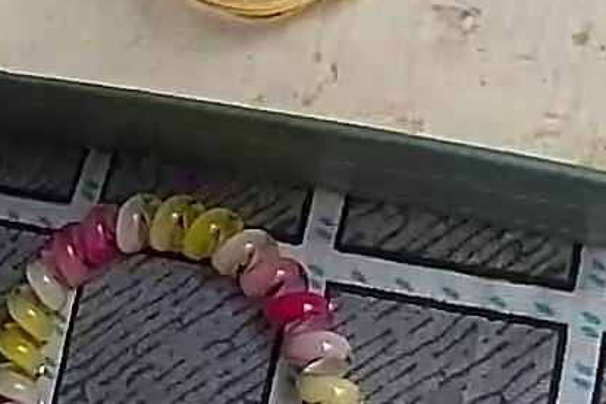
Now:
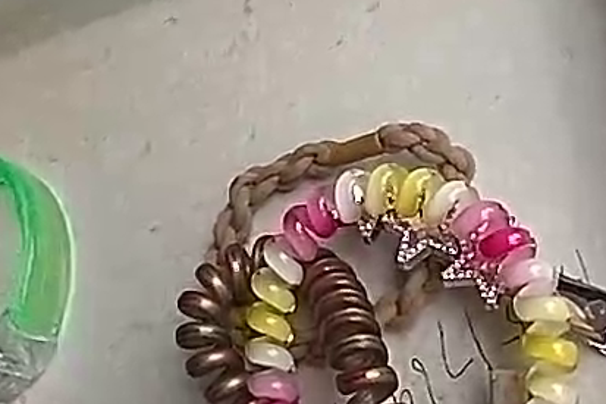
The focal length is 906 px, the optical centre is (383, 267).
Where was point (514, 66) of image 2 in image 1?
out of view
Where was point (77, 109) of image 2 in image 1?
out of view
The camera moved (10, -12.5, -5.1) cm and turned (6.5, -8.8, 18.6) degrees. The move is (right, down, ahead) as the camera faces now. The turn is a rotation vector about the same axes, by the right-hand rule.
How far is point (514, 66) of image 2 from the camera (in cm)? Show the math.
Same point in image 1: out of view, so can't triangulate
Estimated depth ~ 18.5 cm
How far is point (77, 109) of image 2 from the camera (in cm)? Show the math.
Same point in image 1: out of view, so can't triangulate
Estimated depth ~ 23.5 cm
